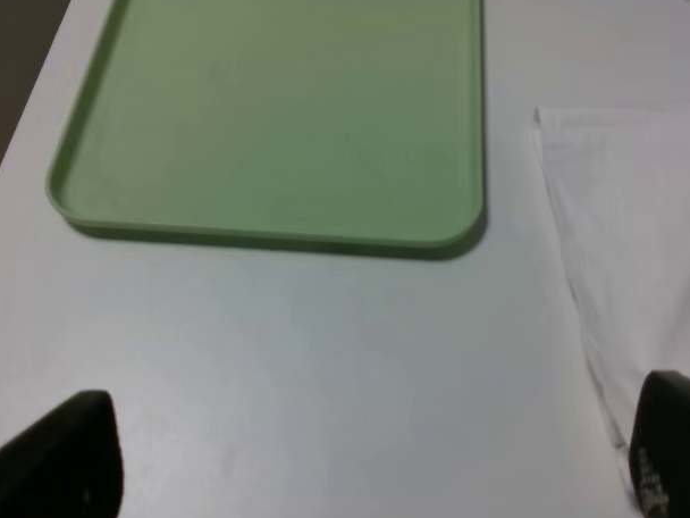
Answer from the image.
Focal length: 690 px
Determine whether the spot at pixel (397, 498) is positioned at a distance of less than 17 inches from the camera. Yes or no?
yes
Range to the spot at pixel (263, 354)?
13.2 inches
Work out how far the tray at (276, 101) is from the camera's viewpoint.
16.1 inches
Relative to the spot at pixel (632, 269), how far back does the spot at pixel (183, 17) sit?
3.7 inches
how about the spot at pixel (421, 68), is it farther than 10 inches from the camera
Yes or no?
yes
